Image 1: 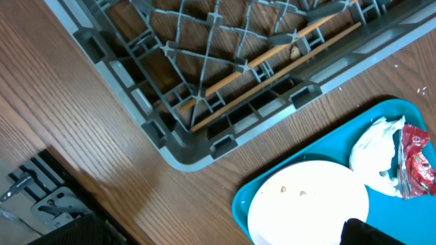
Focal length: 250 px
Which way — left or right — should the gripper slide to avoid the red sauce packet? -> Left
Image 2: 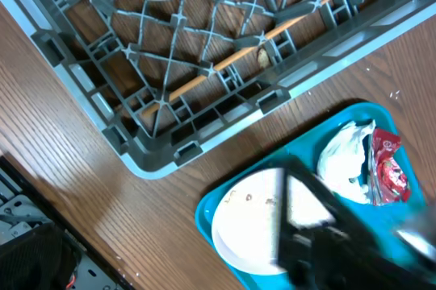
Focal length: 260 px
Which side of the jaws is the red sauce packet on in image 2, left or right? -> Right
